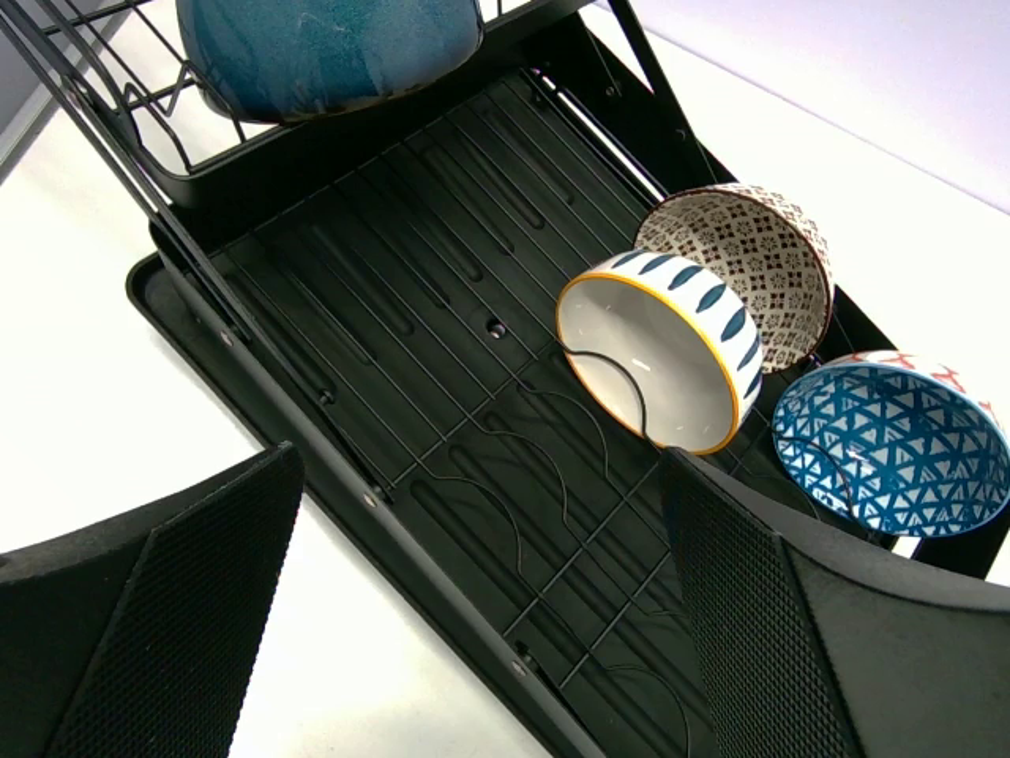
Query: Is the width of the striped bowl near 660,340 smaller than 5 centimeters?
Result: No
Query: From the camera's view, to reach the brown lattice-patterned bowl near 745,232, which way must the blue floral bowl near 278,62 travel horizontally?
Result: Right
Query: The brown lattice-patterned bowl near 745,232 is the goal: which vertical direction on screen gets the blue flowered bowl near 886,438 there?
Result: Up
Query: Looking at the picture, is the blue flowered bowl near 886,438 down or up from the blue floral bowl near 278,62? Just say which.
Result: Down
